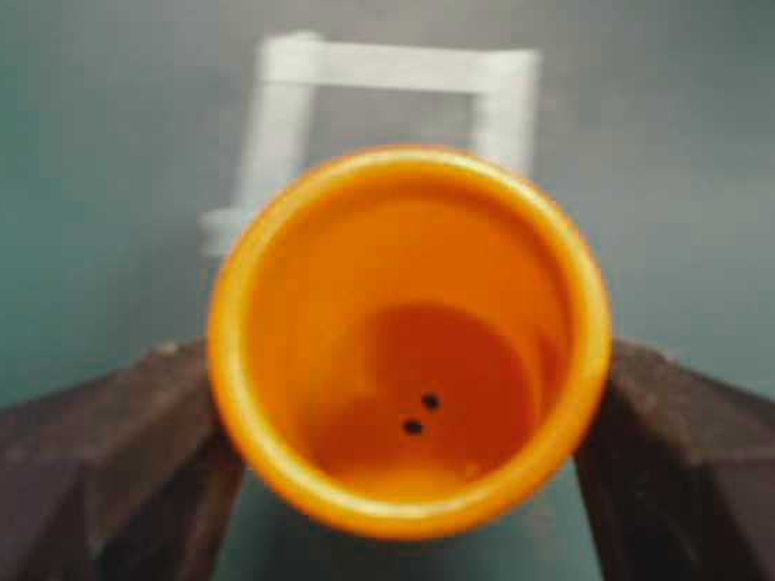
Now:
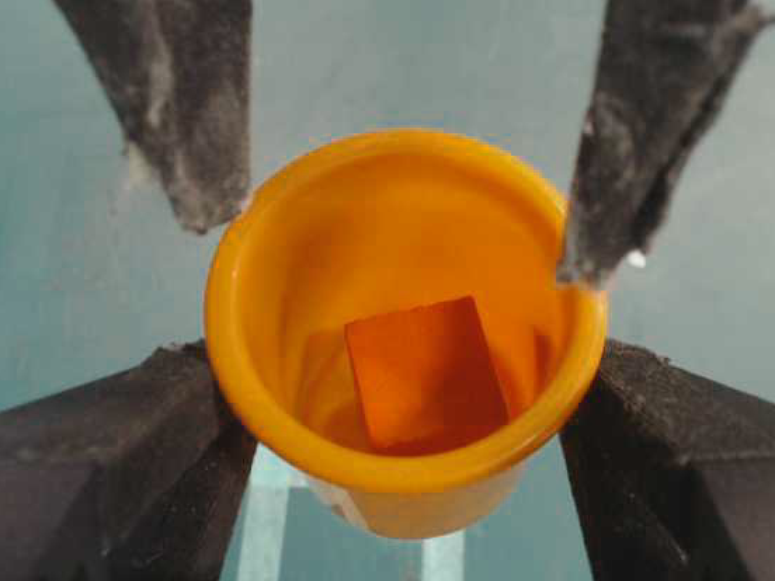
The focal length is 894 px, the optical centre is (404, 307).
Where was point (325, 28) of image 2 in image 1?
out of view
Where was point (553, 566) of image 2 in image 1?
[624, 167]
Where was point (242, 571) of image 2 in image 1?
[237, 164]
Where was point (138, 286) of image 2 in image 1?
out of view
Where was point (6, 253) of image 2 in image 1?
out of view
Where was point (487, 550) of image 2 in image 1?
[542, 147]
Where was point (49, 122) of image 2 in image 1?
out of view
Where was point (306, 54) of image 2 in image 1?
out of view
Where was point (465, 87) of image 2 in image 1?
out of view
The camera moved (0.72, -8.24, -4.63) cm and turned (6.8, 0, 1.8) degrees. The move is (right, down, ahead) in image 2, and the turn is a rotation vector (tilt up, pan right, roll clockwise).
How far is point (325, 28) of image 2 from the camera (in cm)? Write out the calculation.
Same point in image 1: out of view, so can't triangulate
Estimated depth ≈ 34.2 cm
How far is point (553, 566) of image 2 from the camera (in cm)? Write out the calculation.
Same point in image 1: (624, 167)
Lens distortion: small
Without the rotation = (624, 167) rotated by (-6.8, 0, -1.8) degrees = (619, 267)
Shift in y = 267 − 566 = -299 px
Pixels from centre = 267 − 307 = -40 px
Depth = (focal length × move down − pixels from centre × move ahead) / shift = (894 × (-8.24) − (-40) × (-4.63)) / (-299) = (-7366.56 − 185.2) / (-299) = -7551.76 / (-299) = 25.3 cm
